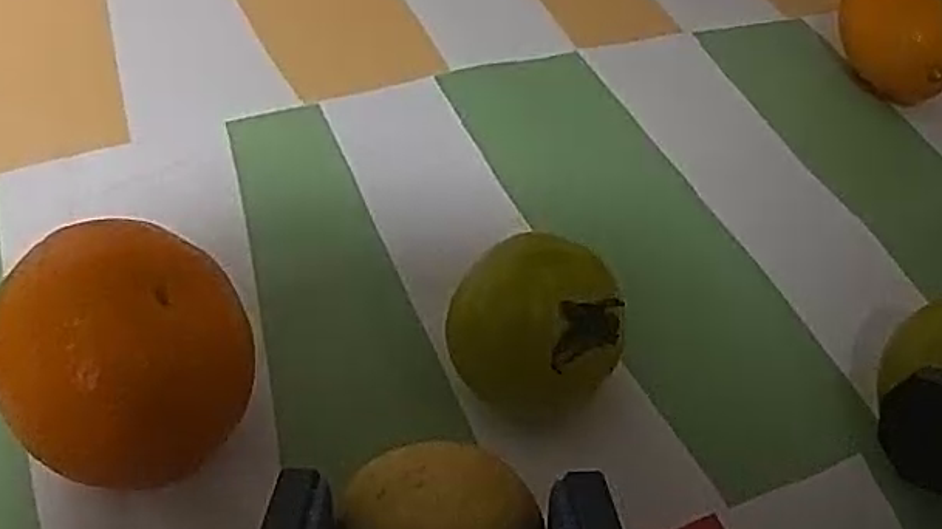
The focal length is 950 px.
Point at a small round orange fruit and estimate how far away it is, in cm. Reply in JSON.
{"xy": [119, 341], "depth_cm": 12.0}
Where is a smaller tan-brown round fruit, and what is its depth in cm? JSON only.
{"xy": [436, 522], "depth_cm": 11.5}
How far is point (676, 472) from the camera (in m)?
0.15
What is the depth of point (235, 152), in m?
0.19
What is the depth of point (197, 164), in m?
0.19
